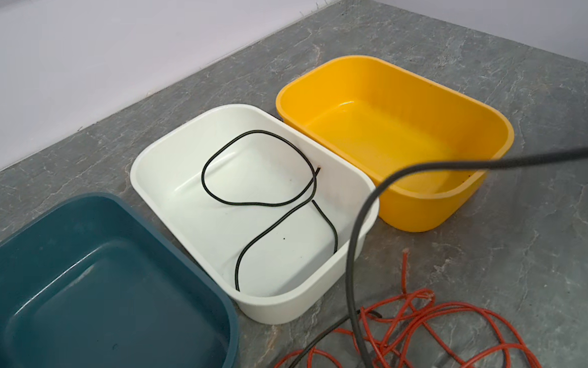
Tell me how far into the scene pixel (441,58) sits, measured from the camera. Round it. Looks like 23 inches.
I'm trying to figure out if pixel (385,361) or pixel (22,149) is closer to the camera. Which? Pretty sure it's pixel (385,361).
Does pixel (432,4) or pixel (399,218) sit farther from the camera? The more distant is pixel (432,4).
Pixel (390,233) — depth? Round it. About 14 inches.
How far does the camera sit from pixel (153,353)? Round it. It's 11 inches away.
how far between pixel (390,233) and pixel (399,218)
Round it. I get 1 inch.
